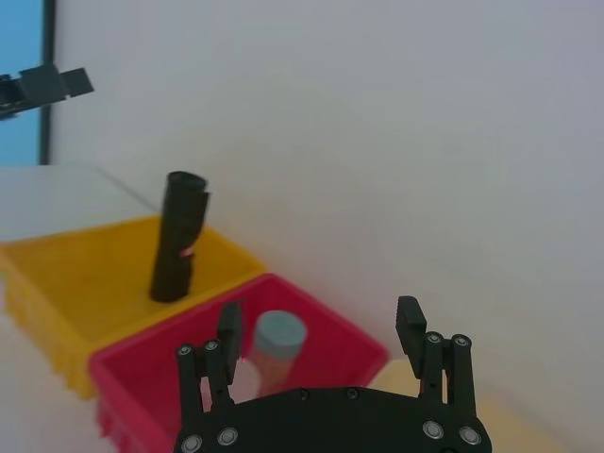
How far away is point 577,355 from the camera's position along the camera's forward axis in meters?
0.367

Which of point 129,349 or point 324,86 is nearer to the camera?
point 129,349

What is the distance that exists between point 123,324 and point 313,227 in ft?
0.857

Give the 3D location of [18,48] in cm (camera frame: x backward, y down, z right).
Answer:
(-75.5, -36.3, -58.1)

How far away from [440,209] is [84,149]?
2.400 ft

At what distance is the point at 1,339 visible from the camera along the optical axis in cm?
36.0

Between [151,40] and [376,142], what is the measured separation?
0.435 m

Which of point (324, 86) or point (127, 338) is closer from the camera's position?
point (127, 338)

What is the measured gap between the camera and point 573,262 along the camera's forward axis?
35.5 centimetres

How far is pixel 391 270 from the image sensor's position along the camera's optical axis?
46.1cm

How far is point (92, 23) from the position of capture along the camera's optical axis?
2.261ft

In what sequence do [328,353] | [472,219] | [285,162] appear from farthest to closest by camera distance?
[285,162] → [328,353] → [472,219]

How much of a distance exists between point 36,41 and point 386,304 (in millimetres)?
846

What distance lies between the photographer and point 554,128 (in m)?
0.348

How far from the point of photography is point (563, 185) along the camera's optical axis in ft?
1.148

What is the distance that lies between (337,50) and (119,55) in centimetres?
44.1

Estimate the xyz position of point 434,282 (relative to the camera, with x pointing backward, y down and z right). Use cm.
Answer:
(-43.3, 6.6, 15.4)

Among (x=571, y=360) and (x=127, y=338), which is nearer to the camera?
(x=127, y=338)

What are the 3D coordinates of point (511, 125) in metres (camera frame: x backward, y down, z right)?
(-0.367, -0.099, 0.207)

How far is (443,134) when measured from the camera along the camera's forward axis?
0.401 metres

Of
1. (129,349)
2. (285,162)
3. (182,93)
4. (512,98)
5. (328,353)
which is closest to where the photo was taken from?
(129,349)

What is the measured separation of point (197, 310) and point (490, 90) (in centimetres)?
37.0

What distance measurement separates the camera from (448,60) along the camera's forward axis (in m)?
0.388
